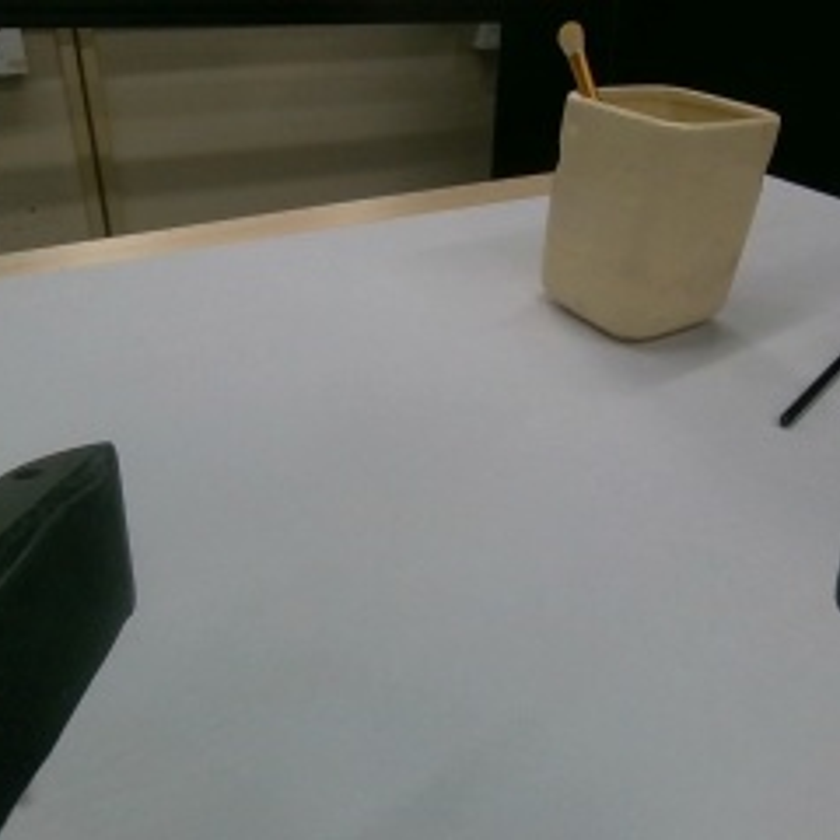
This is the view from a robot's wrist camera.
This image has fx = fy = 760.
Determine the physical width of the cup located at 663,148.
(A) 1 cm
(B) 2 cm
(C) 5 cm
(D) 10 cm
D
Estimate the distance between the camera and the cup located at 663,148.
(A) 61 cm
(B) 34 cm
B
